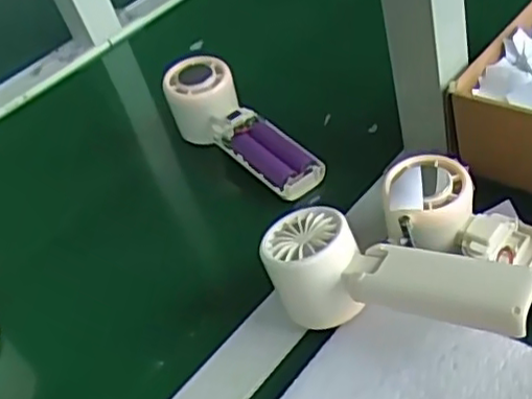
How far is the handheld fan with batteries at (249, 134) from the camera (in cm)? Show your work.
Edge pixels: (170, 66), (299, 197)
Physical span ≈ 15.0 cm
Span in pixels = √((299 − 170)² + (197 − 66)²) = 184 px
Focal length ≈ 700 px
Depth = focal length × physical span ÷ span in pixels = 700 × 15.0 ÷ 184 = 57.1 cm
